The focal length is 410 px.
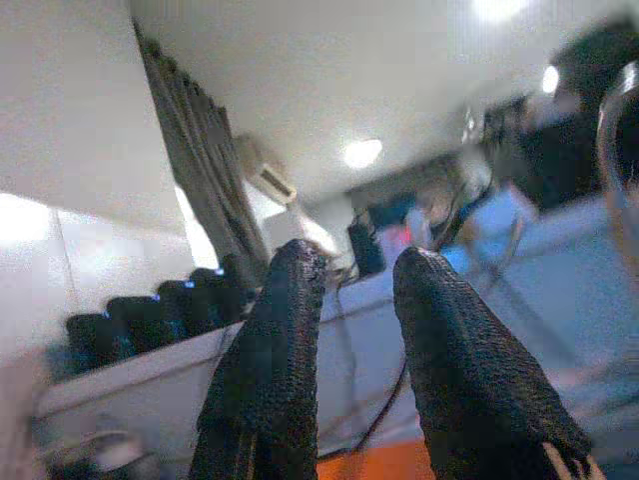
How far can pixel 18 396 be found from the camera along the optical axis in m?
0.60

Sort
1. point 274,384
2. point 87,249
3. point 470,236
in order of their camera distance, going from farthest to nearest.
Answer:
point 87,249, point 470,236, point 274,384

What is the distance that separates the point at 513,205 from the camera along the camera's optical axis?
461 mm

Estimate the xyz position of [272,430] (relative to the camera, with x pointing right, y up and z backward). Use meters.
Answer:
(-0.007, -0.027, -0.058)

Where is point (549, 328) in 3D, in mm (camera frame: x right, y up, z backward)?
(259, -100, -459)

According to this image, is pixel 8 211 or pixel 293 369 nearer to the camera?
pixel 293 369

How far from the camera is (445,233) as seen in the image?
52.4 cm

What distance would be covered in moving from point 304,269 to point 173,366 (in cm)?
54.8

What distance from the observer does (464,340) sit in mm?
66

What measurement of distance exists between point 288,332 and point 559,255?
482 millimetres

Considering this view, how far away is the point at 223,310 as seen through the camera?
1.995ft

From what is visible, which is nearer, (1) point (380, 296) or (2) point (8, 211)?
(1) point (380, 296)

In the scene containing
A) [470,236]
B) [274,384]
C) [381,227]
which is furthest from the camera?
[381,227]

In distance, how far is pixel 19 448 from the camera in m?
0.58

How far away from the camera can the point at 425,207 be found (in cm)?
54.0

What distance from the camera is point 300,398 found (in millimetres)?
63

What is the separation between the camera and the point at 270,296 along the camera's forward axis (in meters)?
0.08

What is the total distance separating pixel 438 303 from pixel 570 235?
0.46m

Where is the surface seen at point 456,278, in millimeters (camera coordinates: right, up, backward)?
(26, -7, -79)

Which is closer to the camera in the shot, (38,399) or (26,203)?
(38,399)

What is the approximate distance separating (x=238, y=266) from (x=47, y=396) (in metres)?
0.34

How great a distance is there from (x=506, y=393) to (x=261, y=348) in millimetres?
38

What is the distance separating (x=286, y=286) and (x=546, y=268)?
1.537 feet
